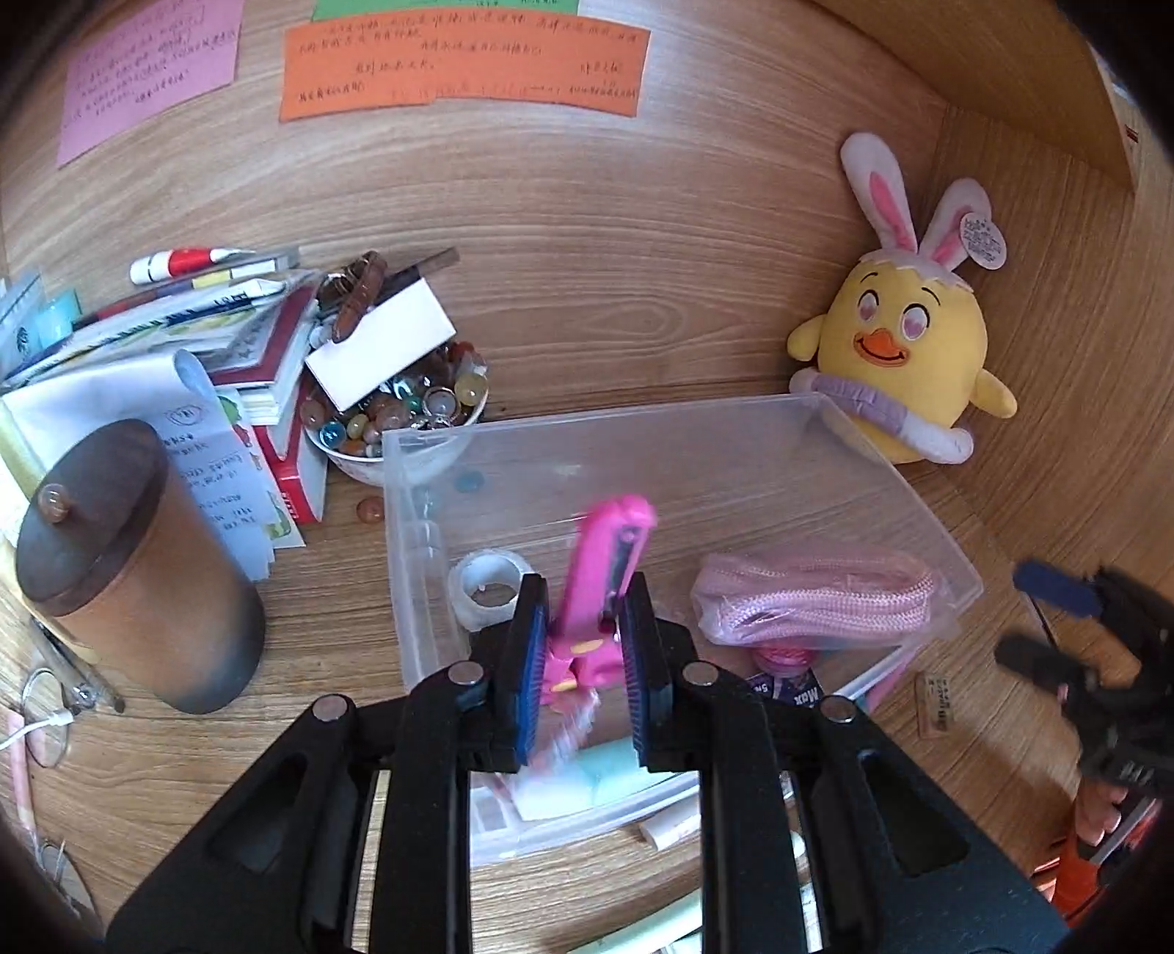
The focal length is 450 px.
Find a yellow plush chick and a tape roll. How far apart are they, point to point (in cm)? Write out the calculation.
Yellow plush chick: at (899, 346), depth ≈ 26.7 cm
Tape roll: at (486, 568), depth ≈ 19.5 cm
Offset in the image plane ≈ 30.8 cm
Depth offset = 26.7 - 19.5 = 7.2 cm
Straight-line distance = sqrt(offset in the image plane^2 + depth offset^2) = sqrt(30.8^2 + 7.2^2) = 31.6 cm
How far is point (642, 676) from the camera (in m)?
0.080
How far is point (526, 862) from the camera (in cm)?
12.9
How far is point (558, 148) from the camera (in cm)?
21.7
